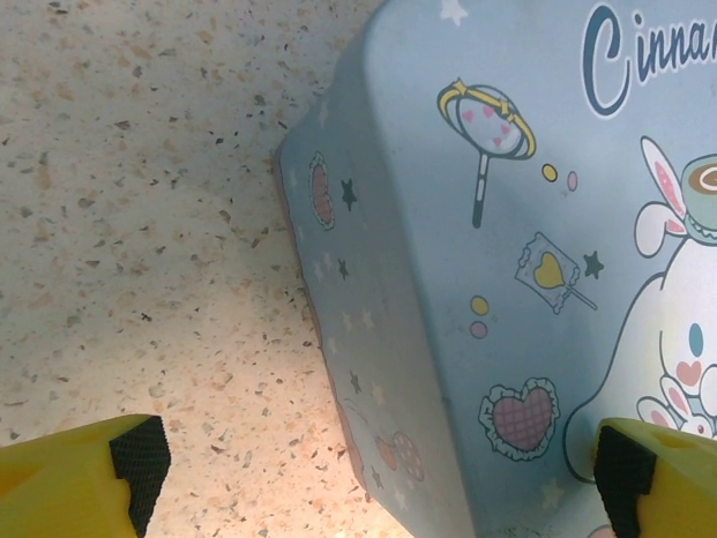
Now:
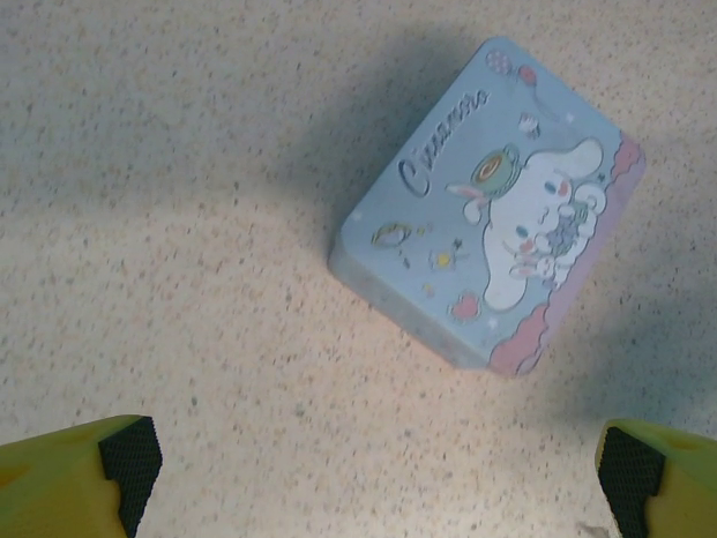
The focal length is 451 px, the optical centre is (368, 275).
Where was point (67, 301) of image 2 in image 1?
out of view
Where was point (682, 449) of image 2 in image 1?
on the gripper
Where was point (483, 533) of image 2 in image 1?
out of view
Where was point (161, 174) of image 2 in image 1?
out of view
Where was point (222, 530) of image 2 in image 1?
out of view
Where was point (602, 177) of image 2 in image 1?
out of view
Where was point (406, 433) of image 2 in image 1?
out of view
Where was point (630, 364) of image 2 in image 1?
out of view
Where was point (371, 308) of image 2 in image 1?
hidden
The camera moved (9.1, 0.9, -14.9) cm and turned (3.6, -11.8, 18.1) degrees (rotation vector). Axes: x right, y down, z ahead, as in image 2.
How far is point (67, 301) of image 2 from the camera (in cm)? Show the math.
Match in image 1: out of view, so can't triangulate
Depth ≈ 27.0 cm
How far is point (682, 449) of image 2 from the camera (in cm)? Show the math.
Match in image 1: it moves with the camera, so can't triangulate
Depth ≈ 7.4 cm
